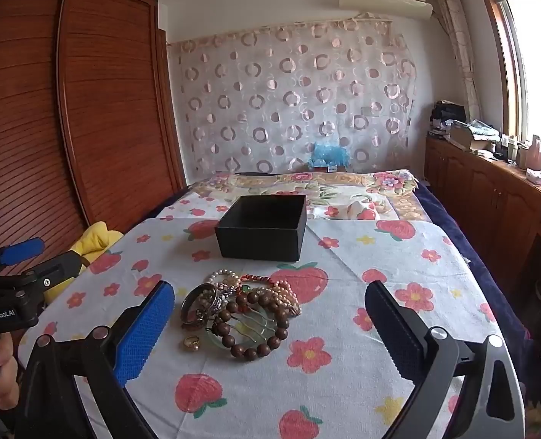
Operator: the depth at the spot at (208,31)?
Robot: 169.2 centimeters
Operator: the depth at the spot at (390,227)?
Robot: 39.7 centimeters
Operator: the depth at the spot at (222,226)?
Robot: 37.3 centimeters
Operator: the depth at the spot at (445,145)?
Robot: 146.1 centimeters
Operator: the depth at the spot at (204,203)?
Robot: 122.2 centimeters
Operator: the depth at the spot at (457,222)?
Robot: 134.7 centimeters
